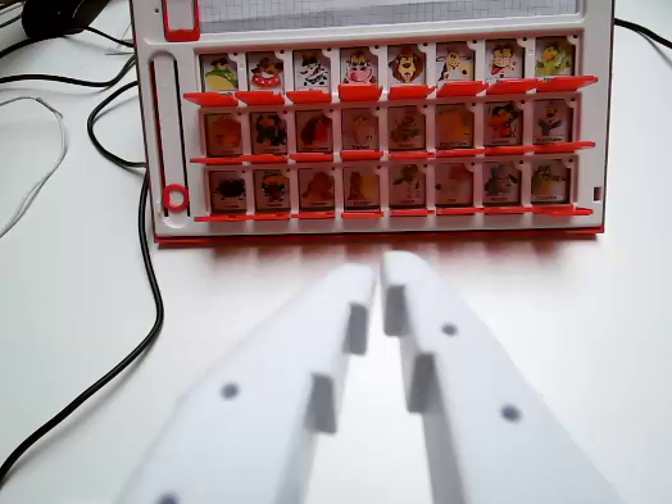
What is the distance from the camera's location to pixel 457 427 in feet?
0.194

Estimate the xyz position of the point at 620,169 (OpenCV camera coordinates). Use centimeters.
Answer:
(21.6, -6.3, 33.7)

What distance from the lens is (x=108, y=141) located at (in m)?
0.389

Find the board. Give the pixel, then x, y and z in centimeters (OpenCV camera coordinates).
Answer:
[380,84], at (2.9, -11.2, 28.9)

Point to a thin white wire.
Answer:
[33,193]

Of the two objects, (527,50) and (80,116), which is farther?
(80,116)

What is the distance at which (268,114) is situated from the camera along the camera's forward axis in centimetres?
29.7

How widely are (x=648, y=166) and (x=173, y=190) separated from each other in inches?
13.89

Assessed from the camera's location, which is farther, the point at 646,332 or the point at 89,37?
the point at 89,37

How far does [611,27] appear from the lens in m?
0.271

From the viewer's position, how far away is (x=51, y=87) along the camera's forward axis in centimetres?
44.1

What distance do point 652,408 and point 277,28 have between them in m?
0.310

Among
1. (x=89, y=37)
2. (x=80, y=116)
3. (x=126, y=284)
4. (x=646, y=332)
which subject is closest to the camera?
(x=646, y=332)

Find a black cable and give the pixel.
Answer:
[158, 303]

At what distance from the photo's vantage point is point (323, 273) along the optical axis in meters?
0.299

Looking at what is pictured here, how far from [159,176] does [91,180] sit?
9.6 centimetres

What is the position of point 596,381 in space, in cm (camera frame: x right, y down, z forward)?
(14.2, 7.1, 25.0)

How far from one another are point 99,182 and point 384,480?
30.5 centimetres

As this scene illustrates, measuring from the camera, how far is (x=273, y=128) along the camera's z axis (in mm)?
300

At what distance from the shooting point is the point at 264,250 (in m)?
0.312
